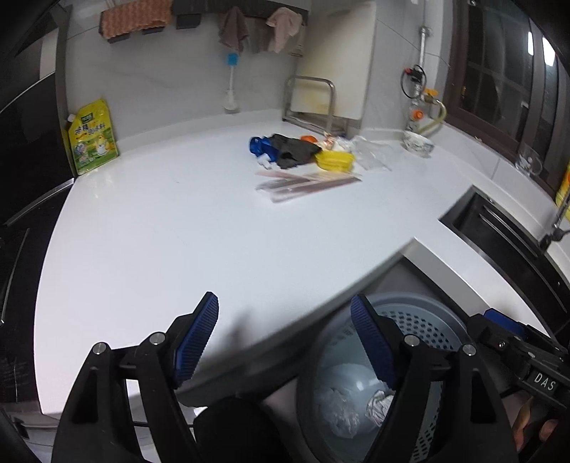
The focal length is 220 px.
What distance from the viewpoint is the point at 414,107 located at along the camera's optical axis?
1.888 feet

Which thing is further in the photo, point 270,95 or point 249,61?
point 270,95

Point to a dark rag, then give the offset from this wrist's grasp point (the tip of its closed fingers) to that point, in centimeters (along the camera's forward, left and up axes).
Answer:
[291, 150], offset (25.9, -1.2, 20.3)

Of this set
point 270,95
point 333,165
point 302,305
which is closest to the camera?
point 302,305

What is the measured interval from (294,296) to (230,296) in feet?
0.180

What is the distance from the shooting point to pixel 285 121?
0.674 meters

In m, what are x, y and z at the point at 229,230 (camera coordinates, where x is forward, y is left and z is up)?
(0.242, 0.063, 0.010)

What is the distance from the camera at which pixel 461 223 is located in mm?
329

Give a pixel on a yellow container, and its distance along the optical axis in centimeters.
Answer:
[335,160], 38.3 centimeters

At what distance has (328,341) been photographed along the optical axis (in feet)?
0.738

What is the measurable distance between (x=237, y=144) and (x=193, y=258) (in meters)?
0.353

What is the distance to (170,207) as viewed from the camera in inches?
10.51

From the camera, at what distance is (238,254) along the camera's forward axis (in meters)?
0.216

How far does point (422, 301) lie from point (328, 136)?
0.396 metres

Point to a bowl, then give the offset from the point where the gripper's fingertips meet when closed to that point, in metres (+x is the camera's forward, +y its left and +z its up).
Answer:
(418, 142), offset (0.409, -0.414, 0.335)

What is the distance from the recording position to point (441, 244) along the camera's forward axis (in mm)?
257

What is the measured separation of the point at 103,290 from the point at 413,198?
47.8cm

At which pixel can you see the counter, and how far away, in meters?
[178, 232], 0.231 meters

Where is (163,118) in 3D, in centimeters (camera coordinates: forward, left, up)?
(46.2, 33.4, 33.1)

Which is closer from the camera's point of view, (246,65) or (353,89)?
(353,89)

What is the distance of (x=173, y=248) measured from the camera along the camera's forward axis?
0.213m

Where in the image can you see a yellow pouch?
[93, 139]
